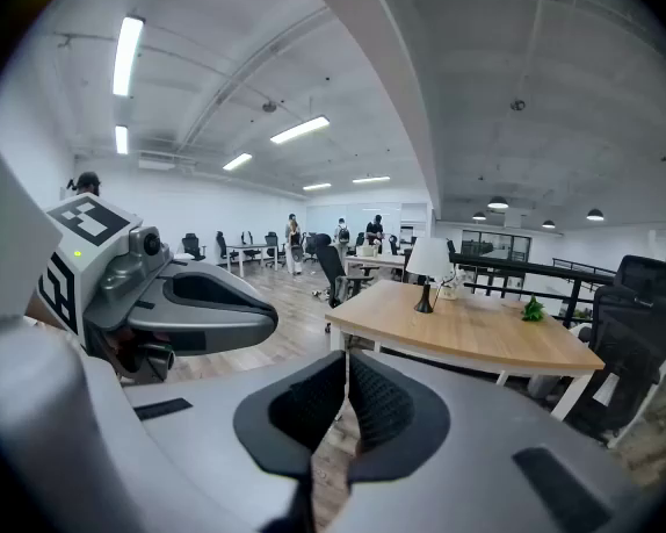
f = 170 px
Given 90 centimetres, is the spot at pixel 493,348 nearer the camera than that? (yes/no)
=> yes
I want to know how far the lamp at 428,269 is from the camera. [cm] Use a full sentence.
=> From the viewpoint of this photo, the lamp at 428,269 is 72.6 centimetres away.
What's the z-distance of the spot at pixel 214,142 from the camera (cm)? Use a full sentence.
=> Looking through the camera, the spot at pixel 214,142 is about 386.6 centimetres away.
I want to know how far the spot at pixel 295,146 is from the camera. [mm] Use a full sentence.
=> The camera sees the spot at pixel 295,146 at a depth of 4561 millimetres.
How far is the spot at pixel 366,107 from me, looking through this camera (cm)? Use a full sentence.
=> The camera sees the spot at pixel 366,107 at a depth of 279.8 centimetres.
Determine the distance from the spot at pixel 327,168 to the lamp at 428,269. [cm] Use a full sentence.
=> A string stretched from the spot at pixel 327,168 to the lamp at 428,269 would measure 648.2 centimetres.
